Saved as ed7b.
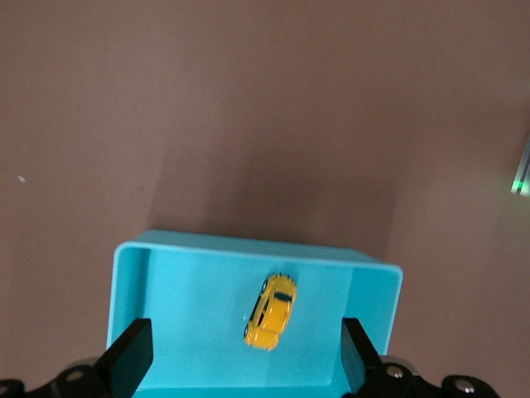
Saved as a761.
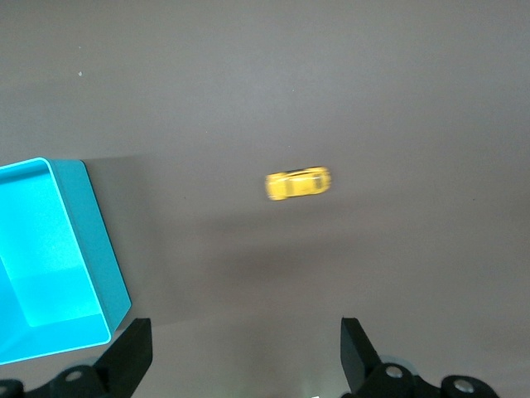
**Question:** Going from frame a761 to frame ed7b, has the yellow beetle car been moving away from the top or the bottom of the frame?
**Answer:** the top

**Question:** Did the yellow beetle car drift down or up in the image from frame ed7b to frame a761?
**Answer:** up

